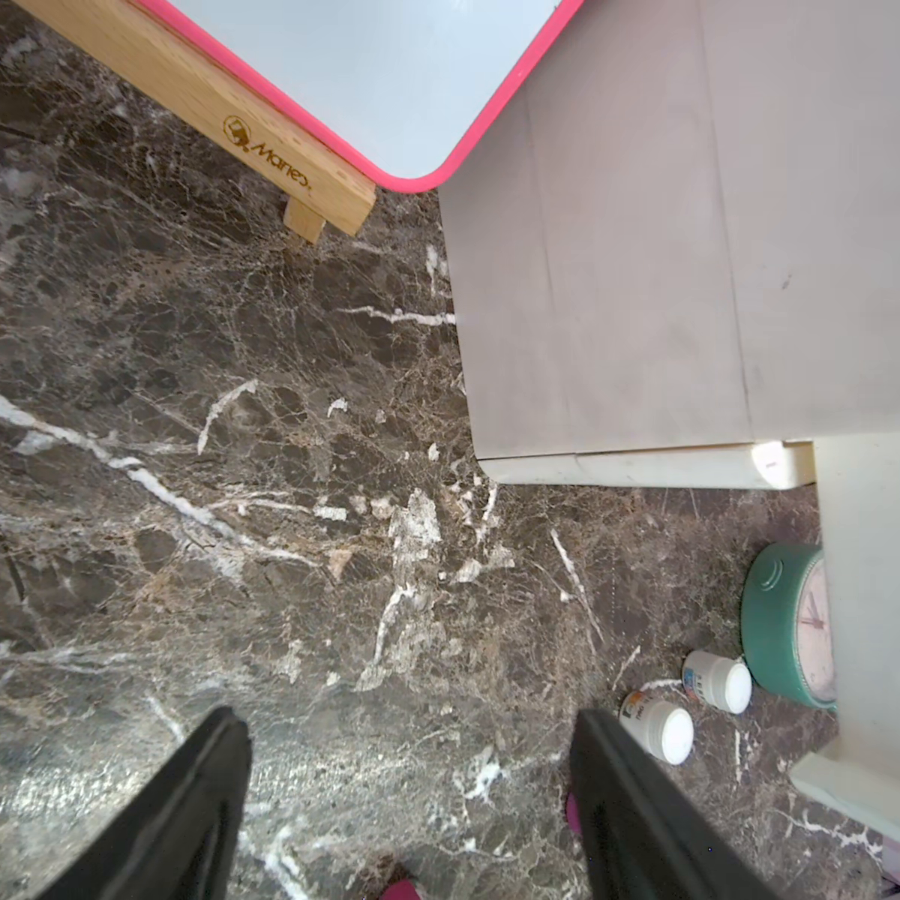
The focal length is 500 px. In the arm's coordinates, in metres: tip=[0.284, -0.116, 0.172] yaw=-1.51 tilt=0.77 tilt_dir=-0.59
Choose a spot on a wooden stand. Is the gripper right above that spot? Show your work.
Wooden stand: at (129, 42)
Where the gripper would land: (236, 603)
Error right in the picture ≈ -0.054 m
Error up in the picture ≈ 0.188 m
Picture right, in the arm's axes = (cos(yaw), sin(yaw)) = (cos(-1.51), sin(-1.51)) = (0.061, -0.998)
Picture up, in the arm's axes = (-sin(yaw), cos(yaw)) = (0.998, 0.061)
Move = error right * picture right + error up * picture up = -0.054 * (0.061, -0.998) + 0.188 * (0.998, 0.061) = (0.184, 0.065) m
Goal = tip + move = (0.284, -0.116) + (0.184, 0.065) = (0.468, -0.051) m
Distance to move = sqrt(0.184^2 + 0.065^2) = 0.195 m
Lined up (within 0.02 m)? 0.195 >= 0.02, so no
